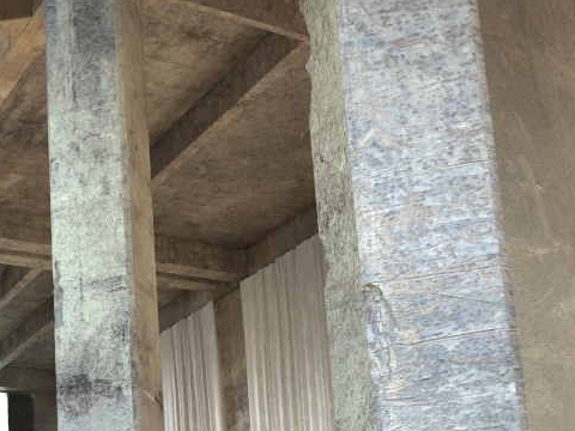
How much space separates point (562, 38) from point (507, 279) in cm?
201

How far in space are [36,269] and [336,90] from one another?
16.5m

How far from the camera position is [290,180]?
18.4 metres

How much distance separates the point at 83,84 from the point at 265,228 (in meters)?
15.9

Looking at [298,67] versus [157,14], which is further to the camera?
[298,67]

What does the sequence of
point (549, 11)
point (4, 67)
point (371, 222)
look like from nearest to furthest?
point (371, 222) → point (549, 11) → point (4, 67)

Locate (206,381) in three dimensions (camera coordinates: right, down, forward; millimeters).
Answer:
(-1650, 3351, 21395)

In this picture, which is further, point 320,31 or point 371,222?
point 320,31

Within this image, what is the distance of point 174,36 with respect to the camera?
14.3m

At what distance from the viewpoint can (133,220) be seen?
4.13m

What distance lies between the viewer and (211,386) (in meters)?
21.1

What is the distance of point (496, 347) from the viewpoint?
2.29 meters

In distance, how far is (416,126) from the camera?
252 cm

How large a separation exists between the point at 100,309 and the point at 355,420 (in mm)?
1072

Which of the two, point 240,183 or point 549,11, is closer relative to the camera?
point 549,11

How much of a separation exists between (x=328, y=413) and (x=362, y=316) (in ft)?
46.6

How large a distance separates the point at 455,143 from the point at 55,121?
7.34 ft

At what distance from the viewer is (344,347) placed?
371 centimetres

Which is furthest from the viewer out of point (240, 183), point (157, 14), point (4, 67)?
point (240, 183)

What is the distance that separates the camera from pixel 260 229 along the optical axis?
66.3 feet

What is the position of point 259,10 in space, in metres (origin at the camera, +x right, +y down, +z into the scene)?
(-0.35, -2.35, 13.18)

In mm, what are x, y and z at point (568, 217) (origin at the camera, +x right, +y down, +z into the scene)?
(975, 15, 3793)

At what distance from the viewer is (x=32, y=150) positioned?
16.6 m
